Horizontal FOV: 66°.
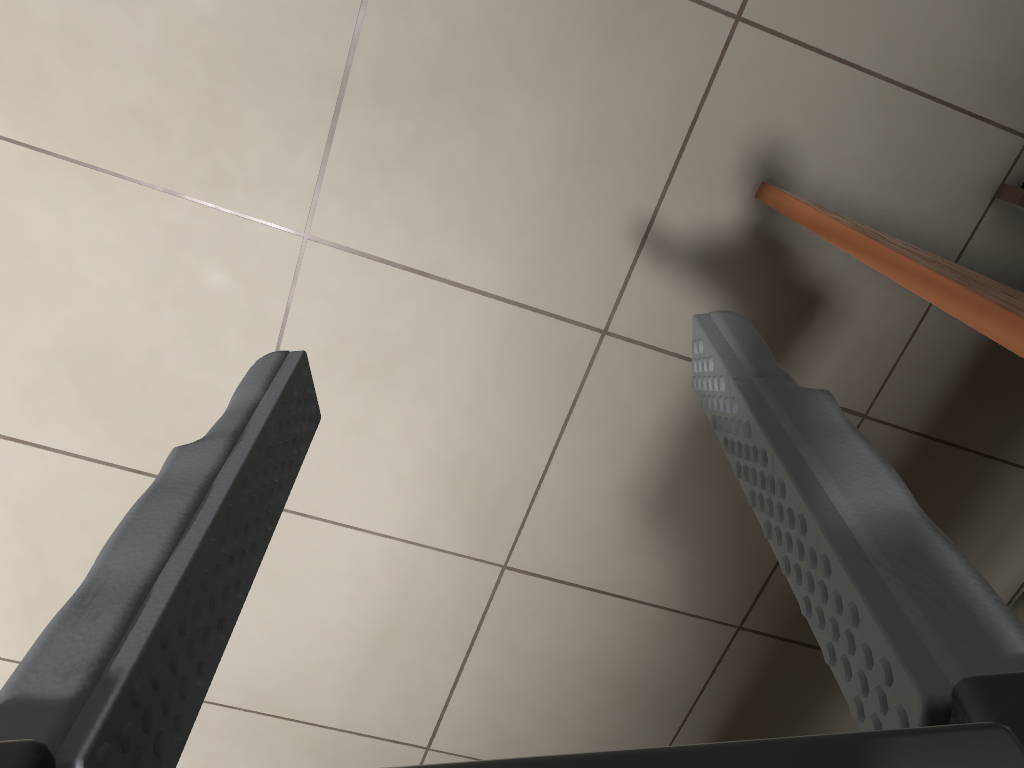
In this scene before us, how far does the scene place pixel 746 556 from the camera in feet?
3.656

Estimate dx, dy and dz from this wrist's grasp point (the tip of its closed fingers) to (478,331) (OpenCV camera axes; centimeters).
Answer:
(-3.9, -6.0, 78.6)

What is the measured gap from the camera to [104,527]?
1.045m

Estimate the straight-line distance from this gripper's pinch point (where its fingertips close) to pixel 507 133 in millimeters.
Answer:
744

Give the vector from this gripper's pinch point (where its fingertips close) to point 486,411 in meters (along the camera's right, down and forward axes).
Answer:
(-0.030, 0.039, 0.832)

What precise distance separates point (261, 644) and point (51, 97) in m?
0.760

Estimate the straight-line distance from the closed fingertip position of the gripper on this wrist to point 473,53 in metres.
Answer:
0.743

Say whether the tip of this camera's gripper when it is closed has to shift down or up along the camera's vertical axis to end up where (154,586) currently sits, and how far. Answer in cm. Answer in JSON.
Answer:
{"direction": "down", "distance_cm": 2.9}

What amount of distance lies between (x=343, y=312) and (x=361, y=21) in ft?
1.048

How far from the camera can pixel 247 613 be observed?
111.5 centimetres

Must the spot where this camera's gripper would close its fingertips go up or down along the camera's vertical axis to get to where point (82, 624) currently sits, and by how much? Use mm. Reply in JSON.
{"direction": "down", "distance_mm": 32}

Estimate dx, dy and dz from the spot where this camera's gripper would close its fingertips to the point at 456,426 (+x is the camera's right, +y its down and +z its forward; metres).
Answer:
(-0.069, 0.058, 0.839)

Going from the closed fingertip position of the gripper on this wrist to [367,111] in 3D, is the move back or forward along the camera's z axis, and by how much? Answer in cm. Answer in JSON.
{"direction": "forward", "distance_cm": 67.6}

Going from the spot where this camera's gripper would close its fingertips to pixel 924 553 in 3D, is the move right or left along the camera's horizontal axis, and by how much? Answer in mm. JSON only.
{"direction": "right", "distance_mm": 50}

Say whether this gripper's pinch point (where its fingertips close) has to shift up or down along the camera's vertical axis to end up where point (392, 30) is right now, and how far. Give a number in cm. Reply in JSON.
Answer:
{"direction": "up", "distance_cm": 36.4}

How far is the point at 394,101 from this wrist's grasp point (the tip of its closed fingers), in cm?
74.7

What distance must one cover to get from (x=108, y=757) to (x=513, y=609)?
1094mm

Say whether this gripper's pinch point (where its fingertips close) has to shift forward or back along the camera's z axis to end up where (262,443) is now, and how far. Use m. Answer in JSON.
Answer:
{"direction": "back", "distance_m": 0.034}

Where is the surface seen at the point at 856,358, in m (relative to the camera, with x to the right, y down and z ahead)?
(0.437, -0.032, 0.993)

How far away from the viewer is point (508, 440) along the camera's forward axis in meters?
1.019
